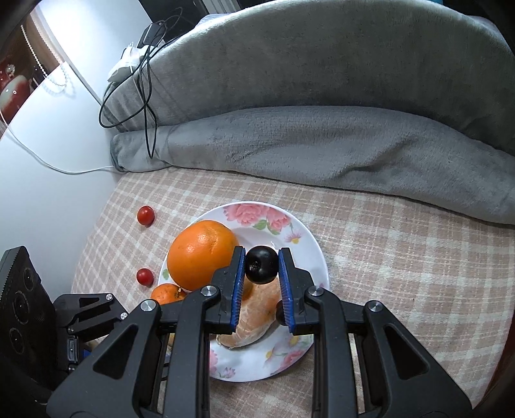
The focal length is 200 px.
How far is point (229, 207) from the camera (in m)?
0.213
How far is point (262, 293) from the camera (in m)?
0.150
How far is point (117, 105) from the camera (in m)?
0.335
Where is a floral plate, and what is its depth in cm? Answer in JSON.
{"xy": [256, 222], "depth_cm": 20.1}
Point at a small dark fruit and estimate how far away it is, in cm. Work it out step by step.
Position in the image: (261, 258)
Endpoints: (261, 245), (261, 284)
Span in the image = 284 - 245 = 39 px
Physical span ≈ 2.5 cm
Depth = focal length · physical span / span in the image = 200 · 2.5 / 39 = 12.8 cm
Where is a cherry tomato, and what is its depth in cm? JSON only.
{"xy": [145, 213], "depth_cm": 28.8}
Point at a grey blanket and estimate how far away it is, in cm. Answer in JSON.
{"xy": [349, 147], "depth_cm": 18.2}
